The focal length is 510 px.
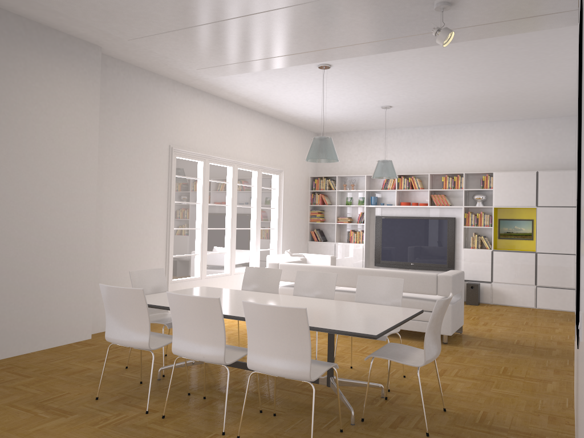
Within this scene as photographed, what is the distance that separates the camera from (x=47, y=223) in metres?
5.49

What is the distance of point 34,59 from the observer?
210 inches

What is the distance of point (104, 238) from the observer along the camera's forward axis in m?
6.39

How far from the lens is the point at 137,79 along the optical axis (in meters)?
6.85

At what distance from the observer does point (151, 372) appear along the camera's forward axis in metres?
3.82

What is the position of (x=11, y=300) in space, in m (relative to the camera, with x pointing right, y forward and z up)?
(-2.85, 5.15, -0.94)

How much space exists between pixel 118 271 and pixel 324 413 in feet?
12.4

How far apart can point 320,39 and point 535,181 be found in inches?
230

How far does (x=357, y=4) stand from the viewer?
14.2 ft

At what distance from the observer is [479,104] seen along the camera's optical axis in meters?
8.51

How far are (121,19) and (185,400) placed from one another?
3.49 metres

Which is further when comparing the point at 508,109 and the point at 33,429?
the point at 508,109

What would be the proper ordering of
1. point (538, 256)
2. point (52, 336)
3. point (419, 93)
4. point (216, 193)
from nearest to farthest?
point (52, 336) → point (419, 93) → point (216, 193) → point (538, 256)

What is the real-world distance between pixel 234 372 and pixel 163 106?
4.12 metres

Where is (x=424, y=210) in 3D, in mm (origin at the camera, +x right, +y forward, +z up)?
(2727, 10398, -36)

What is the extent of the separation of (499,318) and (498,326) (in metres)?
0.70

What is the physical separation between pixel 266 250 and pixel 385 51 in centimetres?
530

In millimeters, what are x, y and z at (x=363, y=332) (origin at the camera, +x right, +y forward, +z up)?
(474, 3379, -831)

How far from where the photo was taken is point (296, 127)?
35.6 ft

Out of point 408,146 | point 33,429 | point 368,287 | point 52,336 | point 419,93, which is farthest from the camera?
point 408,146

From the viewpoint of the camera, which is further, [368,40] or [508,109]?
[508,109]

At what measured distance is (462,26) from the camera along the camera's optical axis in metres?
4.75
